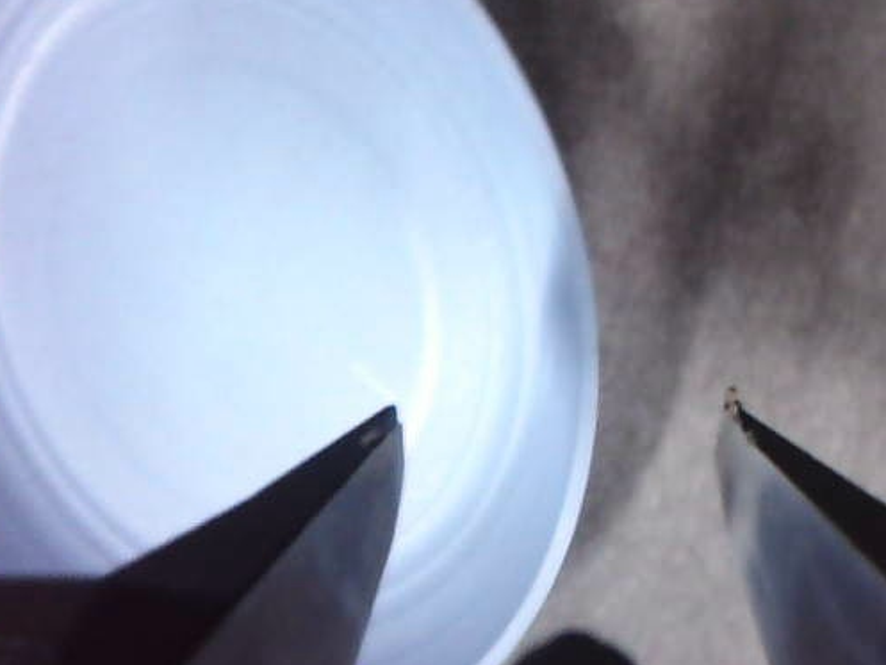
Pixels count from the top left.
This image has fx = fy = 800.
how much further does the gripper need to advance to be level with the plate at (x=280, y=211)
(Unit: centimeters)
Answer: approximately 6.6cm
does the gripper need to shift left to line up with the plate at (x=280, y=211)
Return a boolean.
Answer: true
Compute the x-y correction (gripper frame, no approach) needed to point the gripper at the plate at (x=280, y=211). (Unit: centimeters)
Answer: left 6.2cm and up 2.1cm
